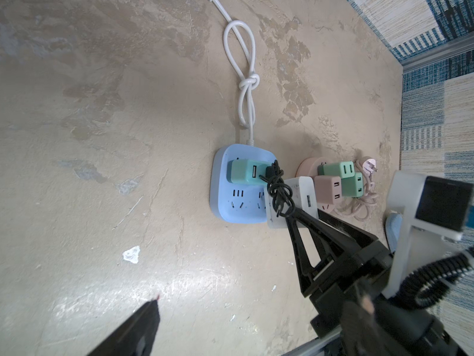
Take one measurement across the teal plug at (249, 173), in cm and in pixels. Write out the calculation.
Real size ~ 2.9 cm
Edge pixels: (249, 184), (251, 160)
Size in the image = sqrt((251 - 249)**2 + (184 - 160)**2) = 24 px
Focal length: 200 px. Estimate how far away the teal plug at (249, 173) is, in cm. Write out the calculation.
Depth = focal length * real size / size in the image = 200 * 2.9 / 24 = 24.2 cm
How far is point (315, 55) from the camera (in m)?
0.39
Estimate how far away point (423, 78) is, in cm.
67.2
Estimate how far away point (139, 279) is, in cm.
22.6
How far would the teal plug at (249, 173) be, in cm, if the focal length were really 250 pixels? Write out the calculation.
Depth = focal length * real size / size in the image = 250 * 2.9 / 24 = 30.2 cm
